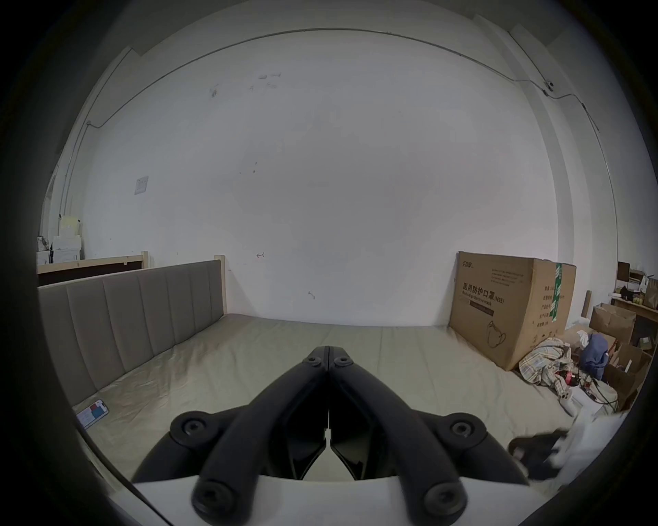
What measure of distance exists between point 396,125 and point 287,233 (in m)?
1.018

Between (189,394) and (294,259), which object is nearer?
(189,394)

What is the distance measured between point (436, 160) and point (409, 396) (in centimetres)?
130.9

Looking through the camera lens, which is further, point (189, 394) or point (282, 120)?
point (282, 120)

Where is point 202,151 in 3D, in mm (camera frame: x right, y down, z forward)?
(-957, -845, 1102)

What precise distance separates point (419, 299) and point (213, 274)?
4.179ft

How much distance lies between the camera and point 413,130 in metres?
1.025

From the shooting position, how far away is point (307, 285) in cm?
115.2

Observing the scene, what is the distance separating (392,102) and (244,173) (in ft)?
3.755

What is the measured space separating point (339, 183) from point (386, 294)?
28.41 inches

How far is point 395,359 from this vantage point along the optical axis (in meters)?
0.745

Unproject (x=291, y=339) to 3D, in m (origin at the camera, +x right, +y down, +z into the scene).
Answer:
(-0.187, 0.375, 0.905)

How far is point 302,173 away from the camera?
1.094 meters

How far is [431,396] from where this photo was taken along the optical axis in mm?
489

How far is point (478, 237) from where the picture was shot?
1.066 meters

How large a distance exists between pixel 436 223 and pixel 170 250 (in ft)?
6.239

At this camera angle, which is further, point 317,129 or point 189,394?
point 317,129

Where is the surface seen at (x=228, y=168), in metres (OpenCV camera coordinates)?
(-0.690, -0.650, 1.109)

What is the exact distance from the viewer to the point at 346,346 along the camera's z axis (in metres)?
0.859

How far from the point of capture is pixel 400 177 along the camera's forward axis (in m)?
1.065

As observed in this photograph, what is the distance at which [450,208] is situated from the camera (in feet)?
3.488
